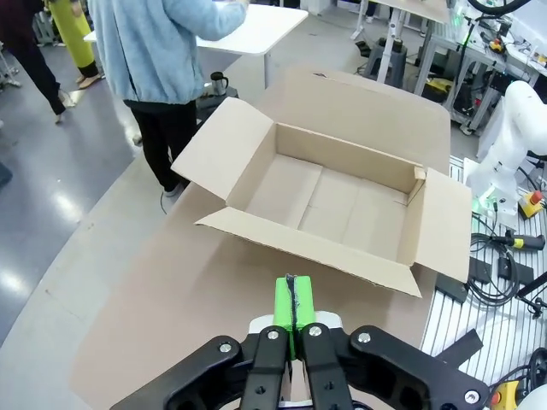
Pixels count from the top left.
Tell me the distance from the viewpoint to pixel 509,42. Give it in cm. From the look of it, pixel 509,42 is 157 centimeters from the camera.
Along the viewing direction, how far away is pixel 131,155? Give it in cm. From the lens, pixel 131,155 is about 202 centimeters away.
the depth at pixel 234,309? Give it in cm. The distance between the lens and pixel 234,309 is 55 centimeters.
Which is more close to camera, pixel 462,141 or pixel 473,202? Between pixel 473,202 and pixel 462,141, the nearer to the camera turns out to be pixel 473,202.
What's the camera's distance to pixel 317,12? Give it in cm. From the viewpoint of this photo, pixel 317,12 is 357 centimeters away.
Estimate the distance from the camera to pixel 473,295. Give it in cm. The z-distance from the camera to pixel 473,295 is 69 centimeters.
